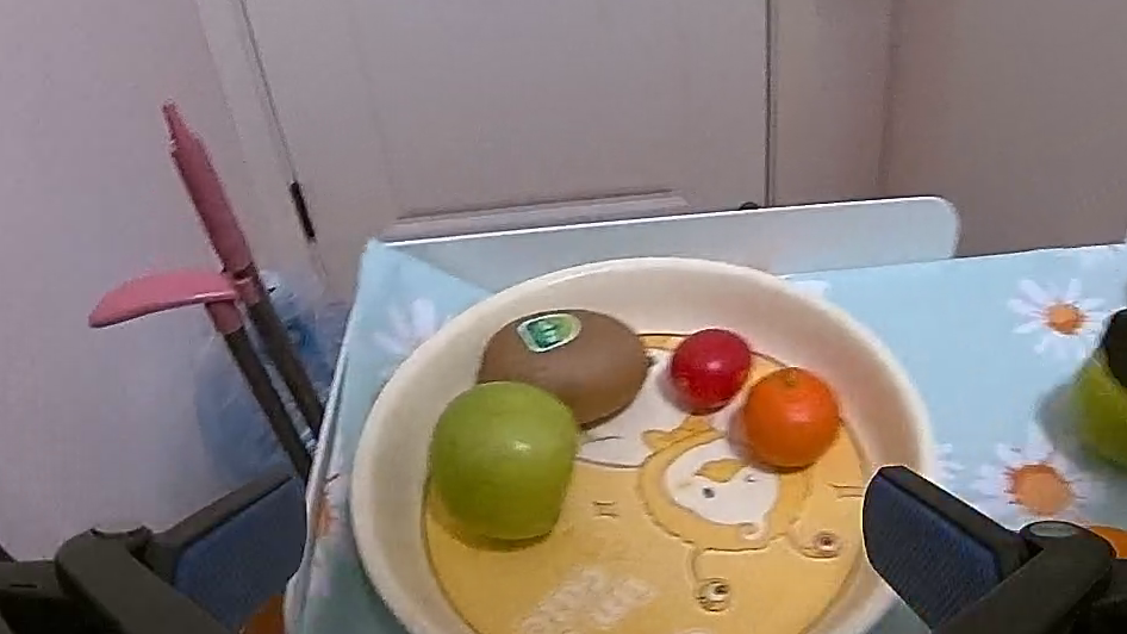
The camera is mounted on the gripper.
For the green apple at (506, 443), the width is 47 mm.
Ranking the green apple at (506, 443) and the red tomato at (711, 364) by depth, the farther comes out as the red tomato.
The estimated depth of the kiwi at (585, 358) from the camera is 328 mm.
